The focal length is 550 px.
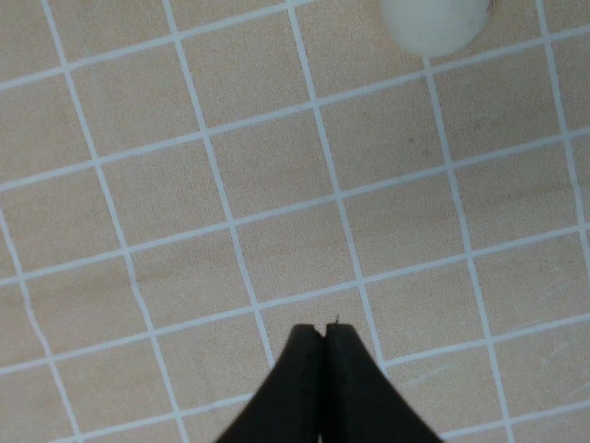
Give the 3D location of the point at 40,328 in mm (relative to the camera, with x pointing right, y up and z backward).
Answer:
(-112, -47, -248)

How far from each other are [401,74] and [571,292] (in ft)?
0.39

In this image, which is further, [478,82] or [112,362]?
[112,362]

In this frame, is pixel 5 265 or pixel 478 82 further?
pixel 5 265

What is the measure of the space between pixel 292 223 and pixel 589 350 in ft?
0.46

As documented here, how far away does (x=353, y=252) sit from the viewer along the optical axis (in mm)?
236

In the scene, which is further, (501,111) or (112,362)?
(112,362)

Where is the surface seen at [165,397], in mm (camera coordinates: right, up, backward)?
(-58, -79, -251)

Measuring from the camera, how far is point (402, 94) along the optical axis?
0.739 ft

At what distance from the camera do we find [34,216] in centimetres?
24.0

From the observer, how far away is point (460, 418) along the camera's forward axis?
246 millimetres

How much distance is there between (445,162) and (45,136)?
0.17m

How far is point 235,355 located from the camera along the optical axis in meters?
0.25

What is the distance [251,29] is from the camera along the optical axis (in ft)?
0.73

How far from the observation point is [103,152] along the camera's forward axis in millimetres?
235

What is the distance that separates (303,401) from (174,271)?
0.17m

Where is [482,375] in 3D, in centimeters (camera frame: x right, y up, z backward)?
(8.3, -6.8, -24.2)

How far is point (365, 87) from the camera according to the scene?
0.23 metres

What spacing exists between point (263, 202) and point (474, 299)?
10.0 cm

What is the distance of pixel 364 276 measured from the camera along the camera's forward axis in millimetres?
238
